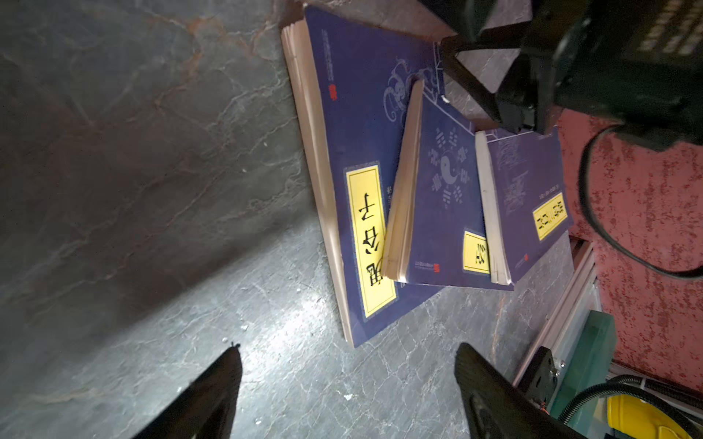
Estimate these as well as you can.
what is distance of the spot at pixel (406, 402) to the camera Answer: ~20.8 cm
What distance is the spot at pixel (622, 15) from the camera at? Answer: ~8.9 cm
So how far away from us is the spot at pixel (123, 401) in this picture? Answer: ~11.2 cm
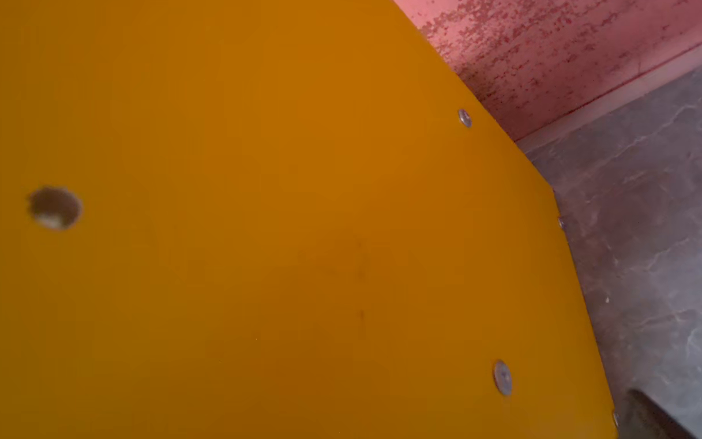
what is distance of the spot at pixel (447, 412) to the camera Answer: ~11.2 cm
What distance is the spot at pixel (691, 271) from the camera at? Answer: ~20.5 cm
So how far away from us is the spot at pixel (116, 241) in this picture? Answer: ~7.3 cm
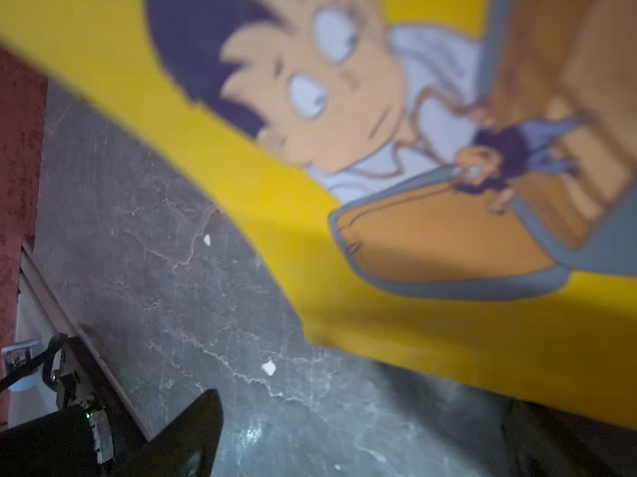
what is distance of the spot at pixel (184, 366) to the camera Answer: ~21.0 cm
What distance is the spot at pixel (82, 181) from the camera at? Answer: ~31.3 cm
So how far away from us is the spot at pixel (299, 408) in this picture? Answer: ~14.6 cm
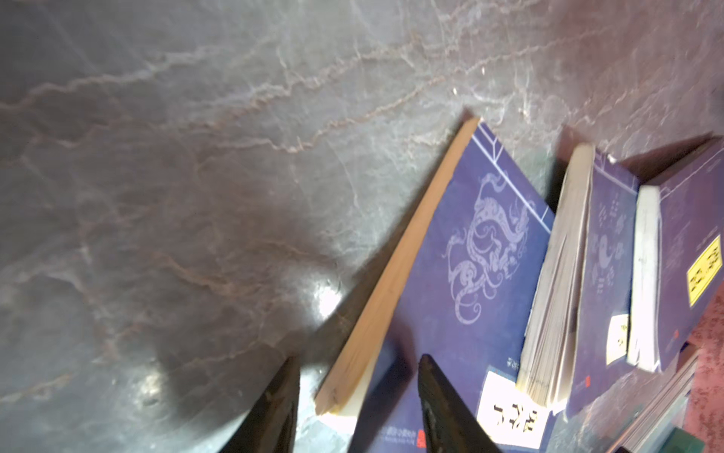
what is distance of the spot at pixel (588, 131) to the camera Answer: ~15.1 cm
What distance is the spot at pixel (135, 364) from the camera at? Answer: ~7.5 cm
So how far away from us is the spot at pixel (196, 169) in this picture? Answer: ~7.3 cm
